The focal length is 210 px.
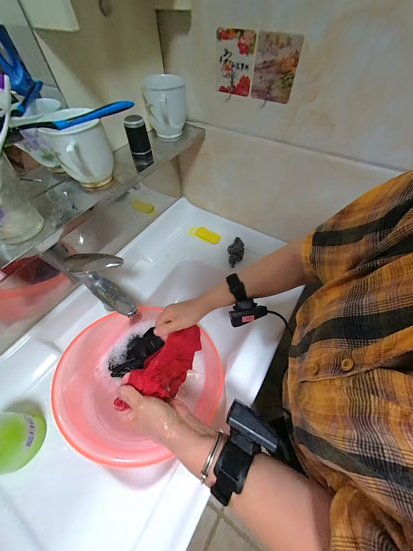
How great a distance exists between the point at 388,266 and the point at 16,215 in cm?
43.4

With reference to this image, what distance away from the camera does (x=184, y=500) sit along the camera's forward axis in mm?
336

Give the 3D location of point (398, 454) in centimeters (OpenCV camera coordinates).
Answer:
(13.2, 12.3, 14.3)

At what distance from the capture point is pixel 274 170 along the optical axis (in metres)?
0.482

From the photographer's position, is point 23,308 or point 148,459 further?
point 23,308

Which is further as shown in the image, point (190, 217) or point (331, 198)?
point (190, 217)

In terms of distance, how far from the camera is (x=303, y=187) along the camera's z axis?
1.563ft

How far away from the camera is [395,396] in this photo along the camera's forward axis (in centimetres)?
15.2

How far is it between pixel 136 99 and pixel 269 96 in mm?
275

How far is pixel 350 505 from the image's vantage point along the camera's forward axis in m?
0.188

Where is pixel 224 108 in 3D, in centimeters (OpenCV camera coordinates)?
(3.8, -36.3, 45.1)

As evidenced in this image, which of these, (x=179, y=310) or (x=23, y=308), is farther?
(x=23, y=308)

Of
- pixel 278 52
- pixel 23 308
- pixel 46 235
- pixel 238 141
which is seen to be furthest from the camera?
pixel 23 308

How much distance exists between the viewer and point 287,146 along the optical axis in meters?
0.433

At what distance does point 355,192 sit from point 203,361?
19.62 inches

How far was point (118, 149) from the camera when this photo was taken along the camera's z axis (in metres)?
0.434

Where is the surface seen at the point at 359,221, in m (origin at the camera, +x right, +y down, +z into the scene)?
(0.187, -0.066, 0.254)

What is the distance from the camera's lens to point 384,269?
7.95 inches

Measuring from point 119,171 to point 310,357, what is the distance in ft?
1.437

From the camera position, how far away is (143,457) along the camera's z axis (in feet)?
1.012

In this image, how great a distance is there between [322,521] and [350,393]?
146 mm

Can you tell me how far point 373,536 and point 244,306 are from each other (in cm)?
27.8

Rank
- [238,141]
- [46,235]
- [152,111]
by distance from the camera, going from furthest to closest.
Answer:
[238,141], [152,111], [46,235]
